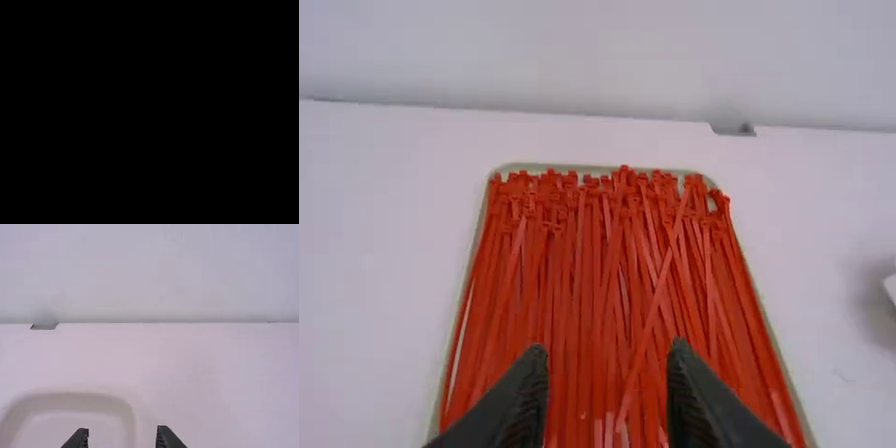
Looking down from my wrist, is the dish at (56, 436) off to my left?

yes

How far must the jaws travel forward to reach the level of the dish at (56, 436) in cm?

15.7 cm

